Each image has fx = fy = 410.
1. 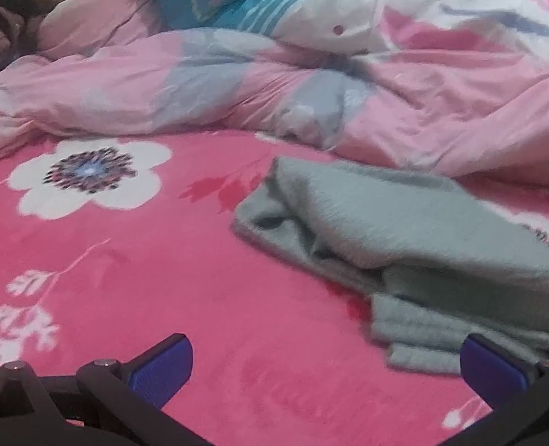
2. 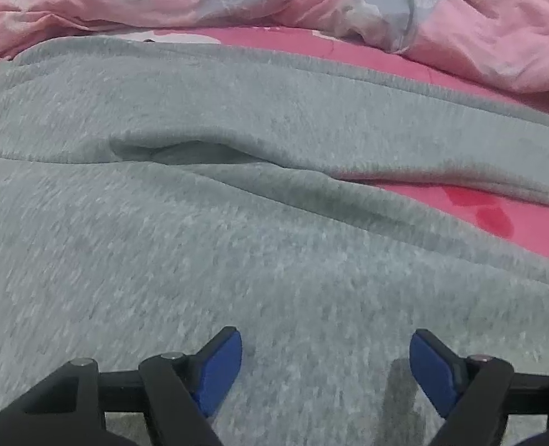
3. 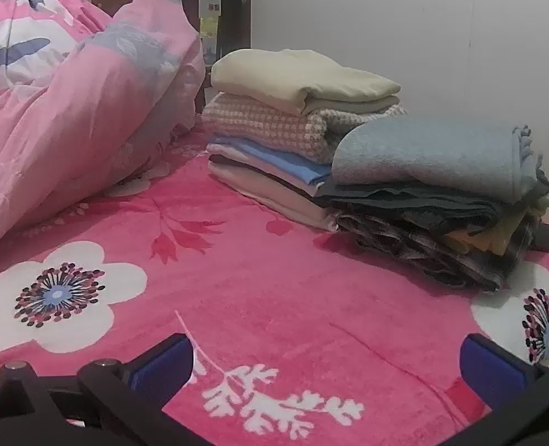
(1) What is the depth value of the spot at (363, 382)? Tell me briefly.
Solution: The camera is 13.6 in from the spot at (363, 382).
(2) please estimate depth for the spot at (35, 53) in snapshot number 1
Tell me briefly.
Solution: Somewhere near 31.4 in.
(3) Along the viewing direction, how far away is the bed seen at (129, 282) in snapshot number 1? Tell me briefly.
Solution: Close to 13.2 in.
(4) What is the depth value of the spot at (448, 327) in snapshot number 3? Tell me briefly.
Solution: Looks like 15.5 in.
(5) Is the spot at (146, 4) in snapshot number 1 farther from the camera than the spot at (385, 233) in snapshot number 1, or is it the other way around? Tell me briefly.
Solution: The spot at (146, 4) in snapshot number 1, by depth.
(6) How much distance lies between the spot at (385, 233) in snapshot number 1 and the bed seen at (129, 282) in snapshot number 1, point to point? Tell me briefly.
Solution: Around 8.6 in, point to point.
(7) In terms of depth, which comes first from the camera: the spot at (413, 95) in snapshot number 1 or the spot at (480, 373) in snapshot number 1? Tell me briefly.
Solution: The spot at (480, 373) in snapshot number 1 sits closer.
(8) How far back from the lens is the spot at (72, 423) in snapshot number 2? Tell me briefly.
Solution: It's roughly 2.6 in from the lens.
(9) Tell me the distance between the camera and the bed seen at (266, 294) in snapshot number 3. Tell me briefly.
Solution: It's about 18.7 in away.
